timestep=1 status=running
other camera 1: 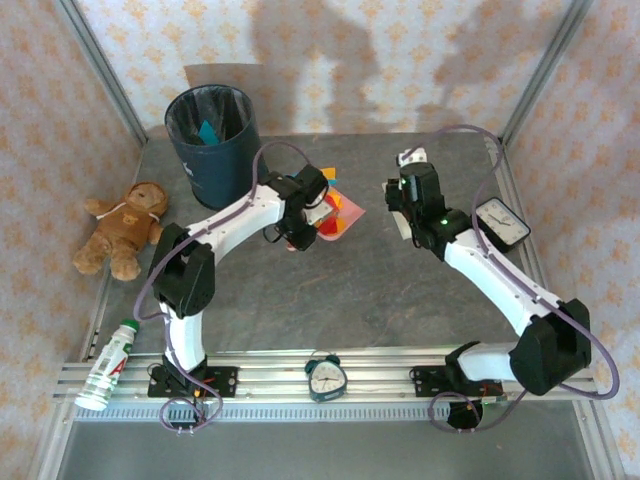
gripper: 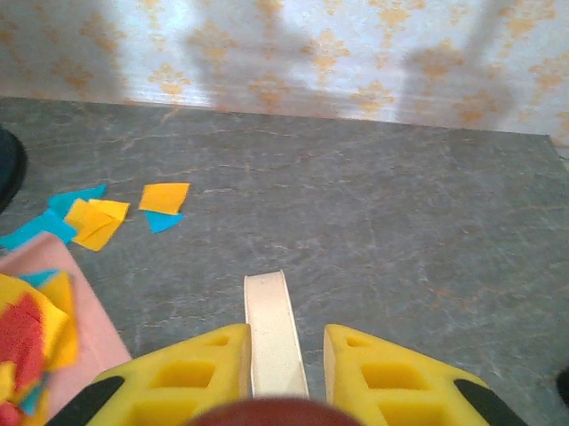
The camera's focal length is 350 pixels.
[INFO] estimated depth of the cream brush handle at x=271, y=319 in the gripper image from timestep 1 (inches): 6.3
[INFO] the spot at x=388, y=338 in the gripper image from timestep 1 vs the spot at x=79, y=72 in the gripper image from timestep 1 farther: spot at x=79, y=72 in the gripper image from timestep 1
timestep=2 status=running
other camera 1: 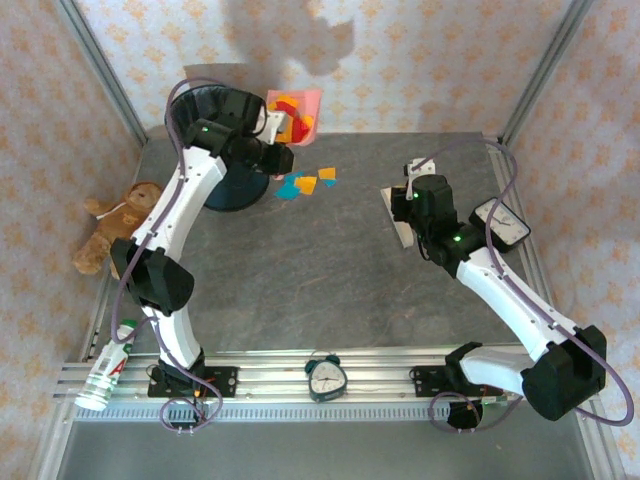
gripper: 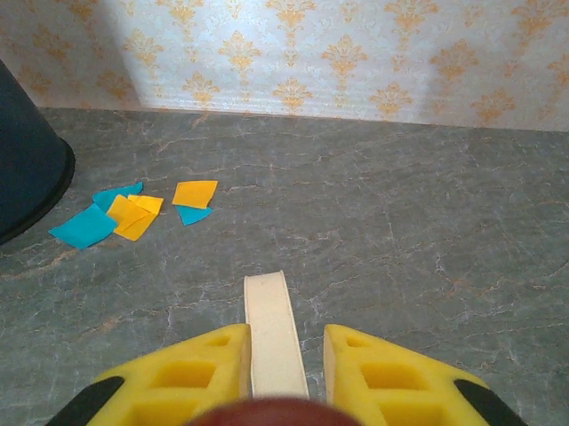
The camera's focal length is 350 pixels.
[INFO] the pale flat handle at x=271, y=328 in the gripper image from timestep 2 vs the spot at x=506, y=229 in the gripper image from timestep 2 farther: spot at x=506, y=229 in the gripper image from timestep 2
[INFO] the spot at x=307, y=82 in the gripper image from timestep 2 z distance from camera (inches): 19.6
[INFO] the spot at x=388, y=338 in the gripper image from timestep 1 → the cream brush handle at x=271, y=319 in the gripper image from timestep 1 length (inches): 8.2
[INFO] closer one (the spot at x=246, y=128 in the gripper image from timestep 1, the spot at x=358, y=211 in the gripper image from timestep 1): spot at x=358, y=211 in the gripper image from timestep 1
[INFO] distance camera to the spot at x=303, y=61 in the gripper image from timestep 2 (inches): 18.7
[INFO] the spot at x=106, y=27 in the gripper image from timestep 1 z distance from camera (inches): 17.1
